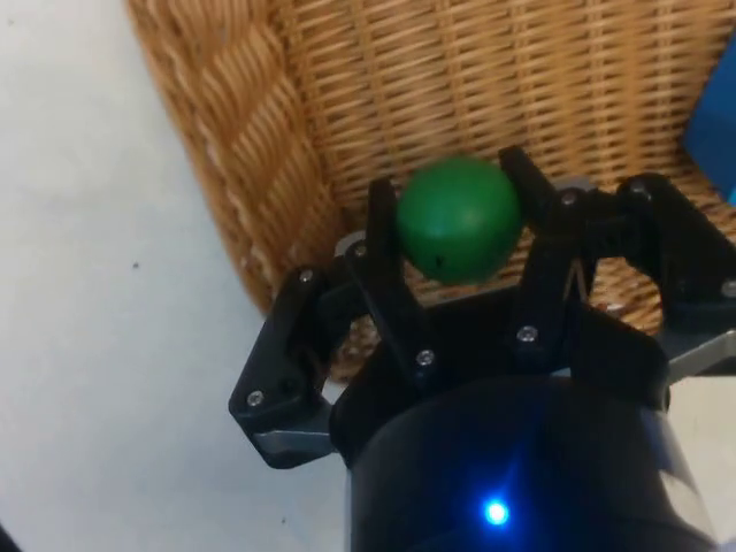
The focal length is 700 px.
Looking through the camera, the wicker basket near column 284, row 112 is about 264 millimeters away.
